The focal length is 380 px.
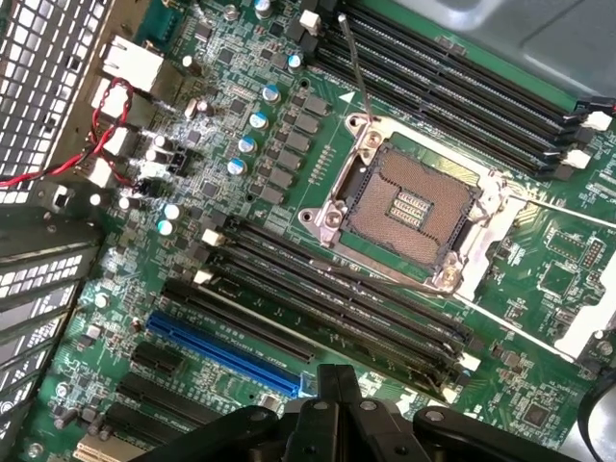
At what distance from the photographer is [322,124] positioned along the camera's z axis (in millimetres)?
201

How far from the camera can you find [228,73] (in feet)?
0.652

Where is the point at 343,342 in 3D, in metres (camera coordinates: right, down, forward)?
(0.019, 0.055, 0.196)

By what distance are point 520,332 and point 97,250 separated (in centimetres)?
23.9

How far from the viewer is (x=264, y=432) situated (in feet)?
0.305

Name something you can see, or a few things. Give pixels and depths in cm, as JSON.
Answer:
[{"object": "slot bank", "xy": [337, 299], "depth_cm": 21.0}, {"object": "silver open CPU socket", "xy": [409, 206], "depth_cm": 20.4}, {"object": "white end latches", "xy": [468, 362], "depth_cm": 19.4}]

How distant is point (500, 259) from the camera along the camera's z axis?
0.679ft

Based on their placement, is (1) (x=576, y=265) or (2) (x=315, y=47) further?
(1) (x=576, y=265)

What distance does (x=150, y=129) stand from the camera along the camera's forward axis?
0.664ft

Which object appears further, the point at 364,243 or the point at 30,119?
the point at 364,243

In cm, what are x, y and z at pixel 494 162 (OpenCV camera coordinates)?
(10.0, -3.9, 20.1)

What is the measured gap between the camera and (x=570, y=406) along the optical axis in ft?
0.701

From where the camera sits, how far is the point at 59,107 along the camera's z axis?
0.526 ft

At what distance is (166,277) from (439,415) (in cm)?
16.1

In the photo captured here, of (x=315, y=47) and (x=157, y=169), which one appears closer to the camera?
(x=315, y=47)

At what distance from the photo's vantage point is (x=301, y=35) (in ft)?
0.623

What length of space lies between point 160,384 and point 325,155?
16.0cm

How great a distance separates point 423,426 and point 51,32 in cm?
18.2
